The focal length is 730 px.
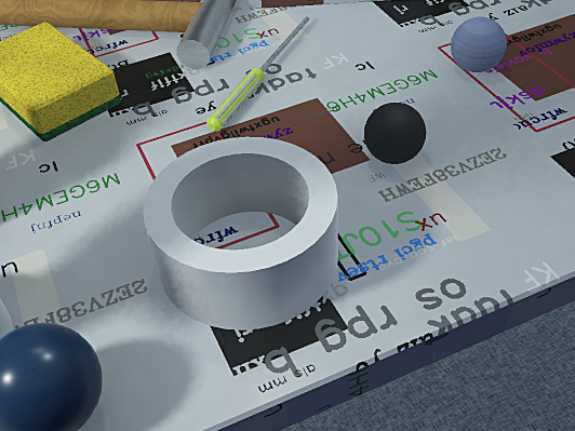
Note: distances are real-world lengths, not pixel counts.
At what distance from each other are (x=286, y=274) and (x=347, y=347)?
0.052m

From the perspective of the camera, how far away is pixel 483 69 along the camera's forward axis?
0.534 metres

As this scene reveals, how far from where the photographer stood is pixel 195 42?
556 millimetres

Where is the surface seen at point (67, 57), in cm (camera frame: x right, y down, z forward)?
(-16.5, -11.8, 54.1)

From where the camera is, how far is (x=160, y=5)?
59.8 cm

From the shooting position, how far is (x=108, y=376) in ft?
1.234

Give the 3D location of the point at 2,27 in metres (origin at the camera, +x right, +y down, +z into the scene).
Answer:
(-0.253, -0.167, 0.638)

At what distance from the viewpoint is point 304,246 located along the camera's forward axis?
36.8cm

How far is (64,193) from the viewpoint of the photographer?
1.570ft

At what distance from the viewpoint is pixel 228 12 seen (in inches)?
23.86

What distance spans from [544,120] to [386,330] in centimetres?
21.2

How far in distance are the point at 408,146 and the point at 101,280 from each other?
205mm

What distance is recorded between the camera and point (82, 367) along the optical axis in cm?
33.0

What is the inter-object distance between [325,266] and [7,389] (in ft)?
0.562

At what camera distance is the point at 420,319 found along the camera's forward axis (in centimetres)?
39.2

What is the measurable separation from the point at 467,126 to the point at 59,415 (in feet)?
1.074

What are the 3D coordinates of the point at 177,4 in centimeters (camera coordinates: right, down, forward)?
(-9.0, -17.4, 59.7)
